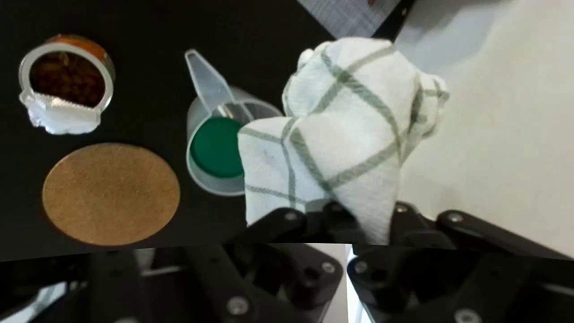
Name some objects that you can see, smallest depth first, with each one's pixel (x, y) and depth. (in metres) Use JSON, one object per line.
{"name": "clear plastic cup", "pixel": [215, 98], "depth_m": 0.376}
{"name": "opened food can", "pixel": [66, 81], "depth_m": 0.382}
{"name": "round cork coaster", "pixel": [105, 194], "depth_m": 0.502}

